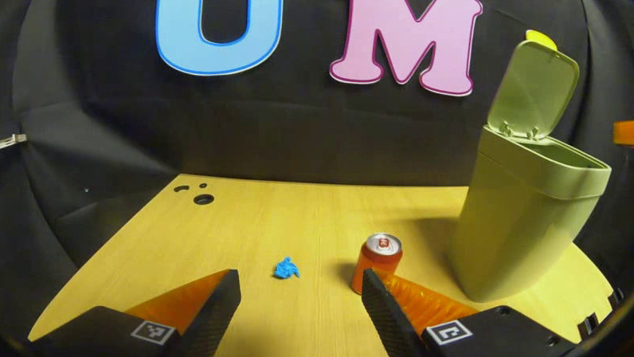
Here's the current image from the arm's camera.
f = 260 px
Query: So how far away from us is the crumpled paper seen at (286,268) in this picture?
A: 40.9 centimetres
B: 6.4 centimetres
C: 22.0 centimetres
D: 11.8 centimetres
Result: A
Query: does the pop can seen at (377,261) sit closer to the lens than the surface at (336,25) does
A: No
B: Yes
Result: B
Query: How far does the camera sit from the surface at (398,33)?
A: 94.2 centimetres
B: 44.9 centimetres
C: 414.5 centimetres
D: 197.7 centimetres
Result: B
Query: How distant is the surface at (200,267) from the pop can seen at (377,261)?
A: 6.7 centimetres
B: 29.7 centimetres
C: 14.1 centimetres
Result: B
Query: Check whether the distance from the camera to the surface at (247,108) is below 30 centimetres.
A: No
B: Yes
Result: A
